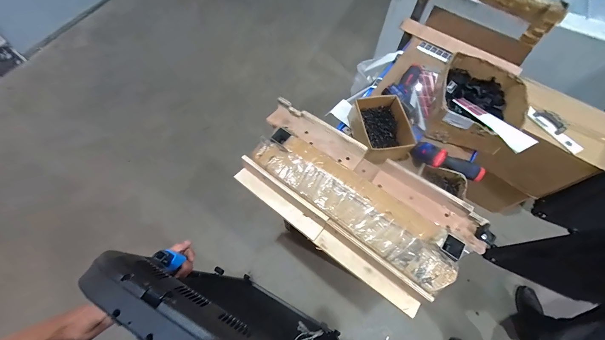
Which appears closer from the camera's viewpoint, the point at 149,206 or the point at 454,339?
the point at 454,339

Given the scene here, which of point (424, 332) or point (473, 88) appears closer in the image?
point (473, 88)

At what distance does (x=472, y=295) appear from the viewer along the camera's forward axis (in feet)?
4.158

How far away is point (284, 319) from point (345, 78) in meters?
1.603

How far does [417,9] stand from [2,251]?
7.247 ft

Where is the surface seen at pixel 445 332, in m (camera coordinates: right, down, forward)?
(0.694, 0.789, 1.255)

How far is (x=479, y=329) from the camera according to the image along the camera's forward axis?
3.922 feet

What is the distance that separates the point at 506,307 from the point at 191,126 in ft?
6.528

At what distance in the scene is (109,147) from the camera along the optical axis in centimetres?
139.4

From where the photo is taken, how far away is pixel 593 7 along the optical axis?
118.4 centimetres

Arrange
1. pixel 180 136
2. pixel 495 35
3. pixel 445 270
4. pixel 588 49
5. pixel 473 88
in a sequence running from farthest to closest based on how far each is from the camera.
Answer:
pixel 180 136
pixel 588 49
pixel 495 35
pixel 473 88
pixel 445 270

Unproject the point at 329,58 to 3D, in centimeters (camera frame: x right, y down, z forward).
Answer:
(19.7, -79.9, 185.5)

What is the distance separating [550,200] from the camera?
132.6 centimetres

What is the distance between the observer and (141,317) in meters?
0.291

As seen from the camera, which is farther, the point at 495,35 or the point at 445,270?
the point at 495,35

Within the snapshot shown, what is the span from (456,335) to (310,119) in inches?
51.13

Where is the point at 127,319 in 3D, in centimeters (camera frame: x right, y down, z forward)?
(-19.7, 16.8, 29.1)

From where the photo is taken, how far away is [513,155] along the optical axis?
3.787 feet

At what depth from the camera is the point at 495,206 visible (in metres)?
1.300

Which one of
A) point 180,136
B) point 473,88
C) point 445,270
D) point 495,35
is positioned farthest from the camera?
point 180,136

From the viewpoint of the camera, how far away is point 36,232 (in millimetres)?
1292

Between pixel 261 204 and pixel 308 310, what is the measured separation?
0.597m

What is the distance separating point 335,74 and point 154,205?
1485 millimetres
